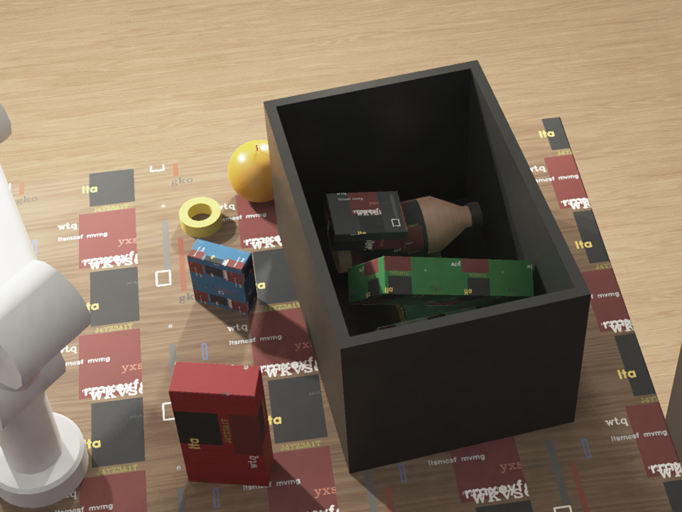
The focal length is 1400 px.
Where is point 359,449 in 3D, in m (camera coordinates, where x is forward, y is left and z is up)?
(1.512, -0.020, -0.209)

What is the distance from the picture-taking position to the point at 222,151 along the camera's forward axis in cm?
317.2

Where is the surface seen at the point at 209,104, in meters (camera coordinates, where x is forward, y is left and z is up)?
(3.281, 0.308, 0.353)

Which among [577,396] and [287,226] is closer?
[577,396]

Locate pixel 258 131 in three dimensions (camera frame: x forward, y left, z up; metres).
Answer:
(3.212, 0.188, 0.285)

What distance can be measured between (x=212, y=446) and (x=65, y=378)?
0.254 meters

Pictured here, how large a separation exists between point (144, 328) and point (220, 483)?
248 millimetres

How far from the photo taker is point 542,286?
1540mm

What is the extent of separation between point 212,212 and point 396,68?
1620 millimetres

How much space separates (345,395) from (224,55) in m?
2.083

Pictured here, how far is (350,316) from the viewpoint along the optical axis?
5.540ft

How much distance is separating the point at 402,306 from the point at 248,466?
0.275m

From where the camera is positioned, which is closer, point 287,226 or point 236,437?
point 236,437

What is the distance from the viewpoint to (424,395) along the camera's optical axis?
146.8 cm

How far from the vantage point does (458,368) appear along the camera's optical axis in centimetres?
144.9

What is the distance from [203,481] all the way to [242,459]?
0.224 feet

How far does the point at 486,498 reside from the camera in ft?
4.961

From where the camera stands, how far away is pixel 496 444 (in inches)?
61.35

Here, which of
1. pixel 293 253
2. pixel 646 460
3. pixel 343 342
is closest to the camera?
pixel 343 342

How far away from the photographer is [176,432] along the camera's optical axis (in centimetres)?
159.0

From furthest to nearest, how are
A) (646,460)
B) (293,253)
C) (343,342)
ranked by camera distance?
(293,253)
(646,460)
(343,342)

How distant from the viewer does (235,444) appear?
147.9cm

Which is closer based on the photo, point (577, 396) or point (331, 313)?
point (331, 313)
